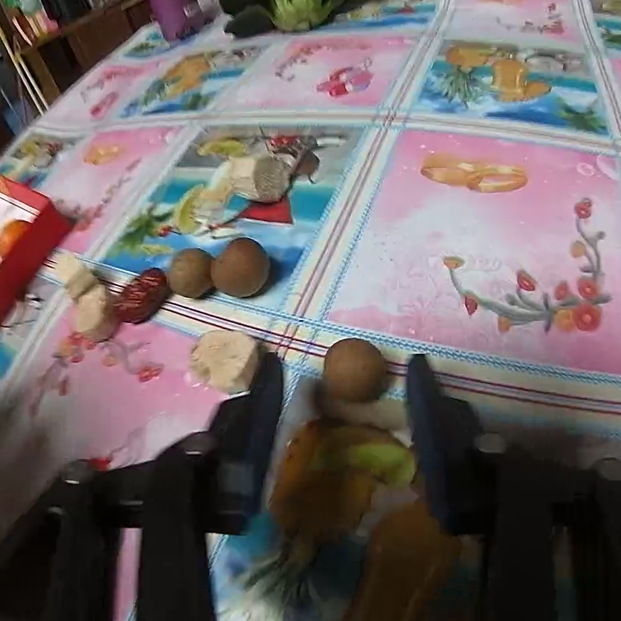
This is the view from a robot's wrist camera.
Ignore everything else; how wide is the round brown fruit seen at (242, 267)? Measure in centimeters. About 2.2 centimeters
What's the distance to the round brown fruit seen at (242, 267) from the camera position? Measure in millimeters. About 159 millimeters
